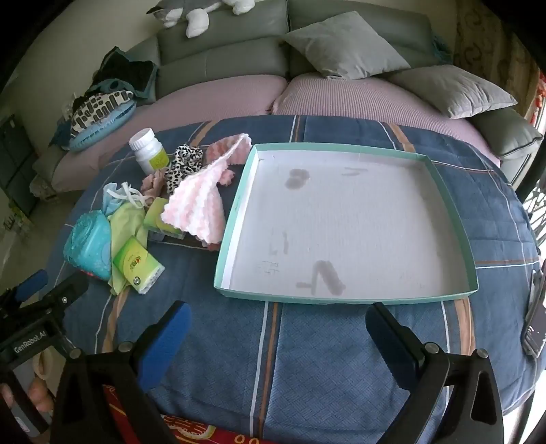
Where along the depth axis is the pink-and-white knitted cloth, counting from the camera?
around 21.9 cm
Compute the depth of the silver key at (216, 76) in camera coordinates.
can't see any silver key
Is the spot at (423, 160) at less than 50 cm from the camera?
yes
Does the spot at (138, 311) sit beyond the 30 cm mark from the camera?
no
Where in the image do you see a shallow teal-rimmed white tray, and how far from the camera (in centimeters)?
(235, 205), 24.6 cm
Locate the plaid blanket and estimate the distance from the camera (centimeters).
not visible
